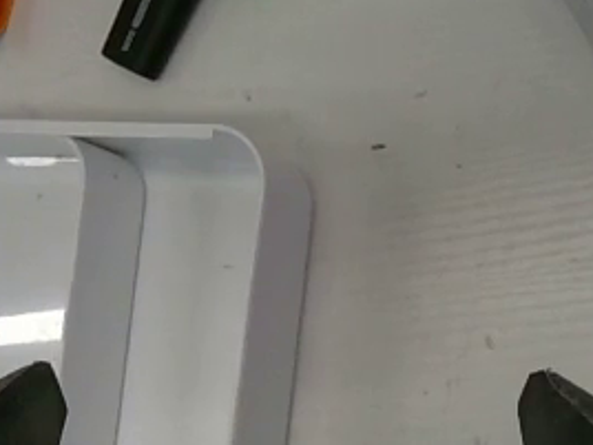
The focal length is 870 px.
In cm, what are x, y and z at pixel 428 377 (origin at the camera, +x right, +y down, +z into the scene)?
(4.2, 4.9, 27.2)

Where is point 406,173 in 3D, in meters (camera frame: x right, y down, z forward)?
(0.036, -0.016, 0.284)

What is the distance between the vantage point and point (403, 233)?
28.2cm

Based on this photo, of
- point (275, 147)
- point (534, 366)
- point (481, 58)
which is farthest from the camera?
point (275, 147)

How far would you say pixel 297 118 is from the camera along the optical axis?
30.1 cm

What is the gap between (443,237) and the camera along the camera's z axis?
0.908ft

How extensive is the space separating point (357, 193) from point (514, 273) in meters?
0.058

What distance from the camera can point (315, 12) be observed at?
0.305 m

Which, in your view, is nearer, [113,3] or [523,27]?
[523,27]

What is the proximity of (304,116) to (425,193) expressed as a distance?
0.051 metres

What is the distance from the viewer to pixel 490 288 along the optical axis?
269 mm

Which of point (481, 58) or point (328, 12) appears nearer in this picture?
point (481, 58)

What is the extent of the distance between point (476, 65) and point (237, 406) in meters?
0.132

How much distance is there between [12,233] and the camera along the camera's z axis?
0.332 m

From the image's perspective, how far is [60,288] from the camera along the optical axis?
1.055 feet

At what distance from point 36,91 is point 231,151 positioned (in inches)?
4.09

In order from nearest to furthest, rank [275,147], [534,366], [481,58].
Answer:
[534,366]
[481,58]
[275,147]

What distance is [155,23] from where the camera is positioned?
314 millimetres

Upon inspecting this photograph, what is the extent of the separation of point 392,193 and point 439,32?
5.5cm

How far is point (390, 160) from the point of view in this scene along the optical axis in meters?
0.287

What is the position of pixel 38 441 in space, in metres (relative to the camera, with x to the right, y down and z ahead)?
(-0.042, 0.036, 0.139)

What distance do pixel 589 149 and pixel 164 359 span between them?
0.517ft

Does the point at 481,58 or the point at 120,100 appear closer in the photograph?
the point at 481,58
